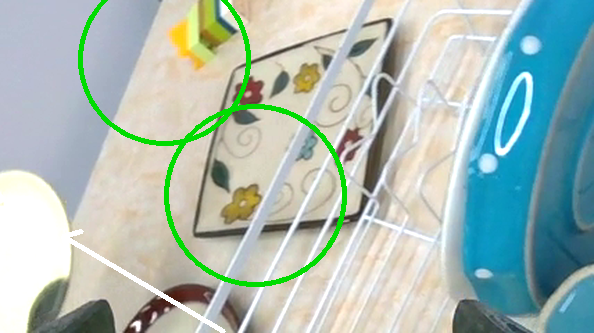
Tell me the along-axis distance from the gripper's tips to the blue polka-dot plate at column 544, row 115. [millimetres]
about 106 mm
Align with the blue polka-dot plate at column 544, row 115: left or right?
right
